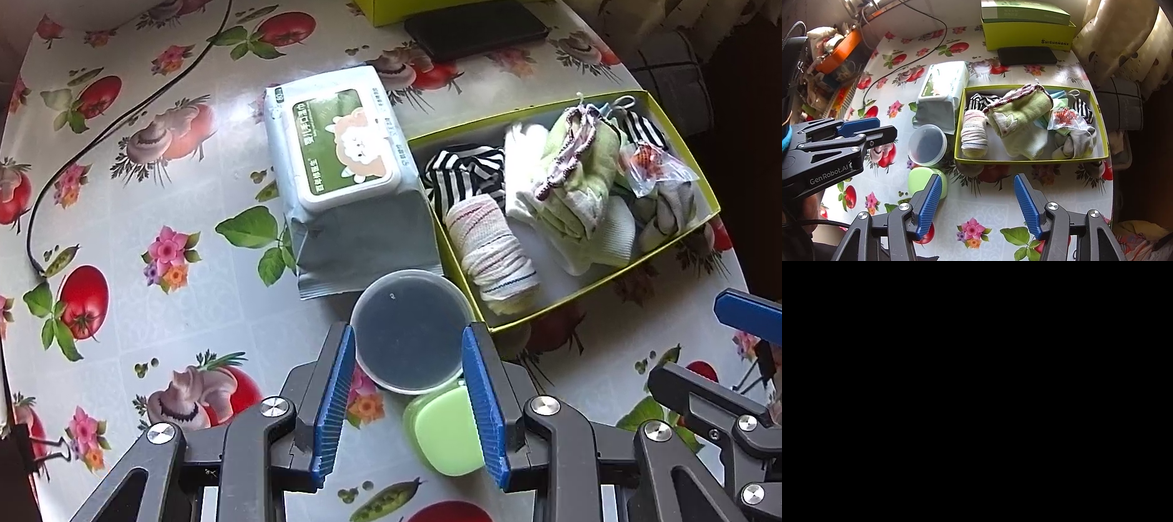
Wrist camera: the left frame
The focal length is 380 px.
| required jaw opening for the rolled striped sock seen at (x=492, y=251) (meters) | 0.042 |
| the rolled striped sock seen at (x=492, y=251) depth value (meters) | 0.241 |
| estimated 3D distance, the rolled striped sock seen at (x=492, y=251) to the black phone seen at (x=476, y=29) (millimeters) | 276 |
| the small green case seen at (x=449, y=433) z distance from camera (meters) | 0.185 |
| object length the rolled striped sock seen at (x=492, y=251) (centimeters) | 8.5 |
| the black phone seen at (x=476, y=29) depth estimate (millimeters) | 378 |
